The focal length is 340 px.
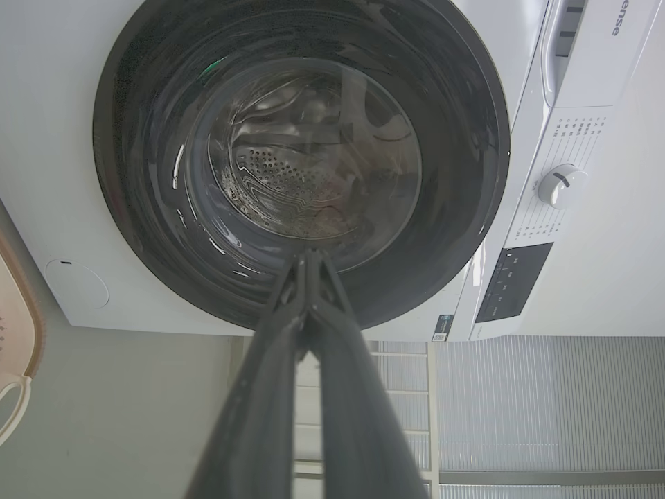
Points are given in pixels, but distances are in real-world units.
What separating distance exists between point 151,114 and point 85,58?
0.101 meters

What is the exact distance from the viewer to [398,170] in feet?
1.499

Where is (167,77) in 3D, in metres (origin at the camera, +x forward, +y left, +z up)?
(0.356, 0.181, 0.189)

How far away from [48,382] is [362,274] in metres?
0.624

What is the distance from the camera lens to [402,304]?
0.505 m

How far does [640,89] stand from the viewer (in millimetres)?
418

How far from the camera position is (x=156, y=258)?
1.527 ft

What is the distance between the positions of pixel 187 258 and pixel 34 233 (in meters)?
0.263

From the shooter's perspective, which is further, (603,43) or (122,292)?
(122,292)

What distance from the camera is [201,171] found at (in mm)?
474

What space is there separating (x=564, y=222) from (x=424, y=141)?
26.6cm

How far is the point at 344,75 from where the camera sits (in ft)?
1.296

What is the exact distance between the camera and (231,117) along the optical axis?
17.86 inches

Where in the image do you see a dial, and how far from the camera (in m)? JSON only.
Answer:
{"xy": [560, 186], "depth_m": 0.446}

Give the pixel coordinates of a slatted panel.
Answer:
[565,402]

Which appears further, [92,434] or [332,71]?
[92,434]

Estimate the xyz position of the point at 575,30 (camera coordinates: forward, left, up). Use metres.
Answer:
(0.356, -0.260, 0.234)

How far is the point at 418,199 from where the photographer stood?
0.457m

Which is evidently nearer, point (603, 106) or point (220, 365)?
point (603, 106)
